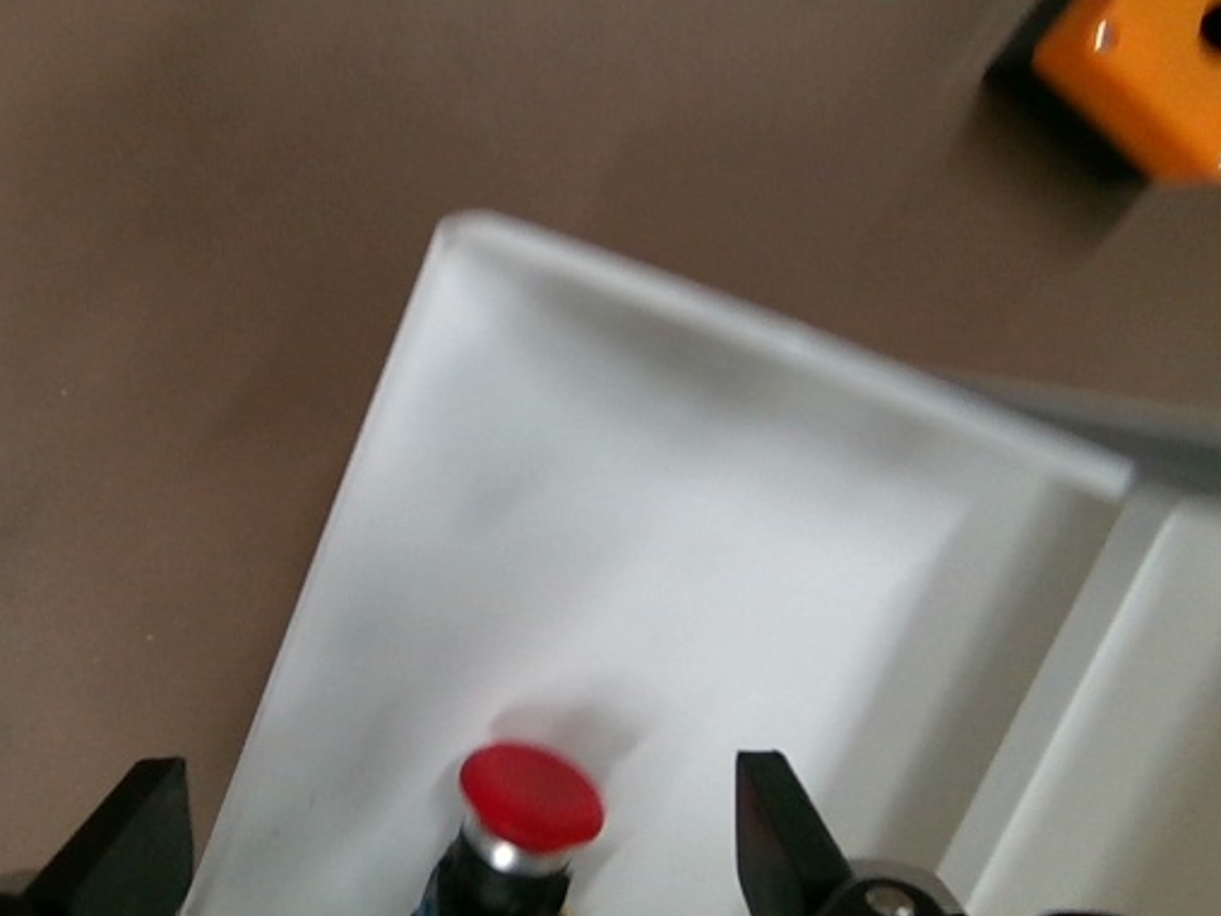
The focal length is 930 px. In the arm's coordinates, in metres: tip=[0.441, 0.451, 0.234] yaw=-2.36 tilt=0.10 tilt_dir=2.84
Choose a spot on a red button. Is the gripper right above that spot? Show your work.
Red button: pixel (532, 799)
Where the gripper would land: (467, 462)
Gap right in the image ≈ 0.018 m
Gap up in the image ≈ -0.077 m
Image right, in the arm's axes = (cos(yaw), sin(yaw)) = (cos(-2.36), sin(-2.36)) = (-0.710, -0.704)
Image up, in the arm's axes = (-sin(yaw), cos(yaw)) = (0.704, -0.710)
Move = gap right × image right + gap up × image up = 0.018 × (-0.710, -0.704) + (-0.077) × (0.704, -0.710) = (-0.067, 0.042) m
Goal = tip + move = (0.441, 0.451) + (-0.067, 0.042) = (0.374, 0.493) m
Length of the move = √((-0.067)² + 0.042²) = 0.079 m
Lined up (within 0.02 m)? 0.079 ≥ 0.02, so no
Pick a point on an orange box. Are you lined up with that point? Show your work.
Orange box: pixel (1169, 49)
Where the gripper would land: (467, 462)
Gap right in the image ≈ 0.250 m
Gap up in the image ≈ 0.155 m
Image right, in the arm's axes = (cos(yaw), sin(yaw)) = (cos(-2.36), sin(-2.36)) = (-0.710, -0.704)
Image up, in the arm's axes = (-sin(yaw), cos(yaw)) = (0.704, -0.710)
Move = gap right × image right + gap up × image up = 0.250 × (-0.710, -0.704) + 0.155 × (0.704, -0.710) = (-0.068, -0.286) m
Goal = tip + move = (0.441, 0.451) + (-0.068, -0.286) = (0.373, 0.165) m
Length of the move = √((-0.068)² + (-0.286)²) = 0.294 m
Lined up (within 0.02 m)? 0.294 ≥ 0.02, so no
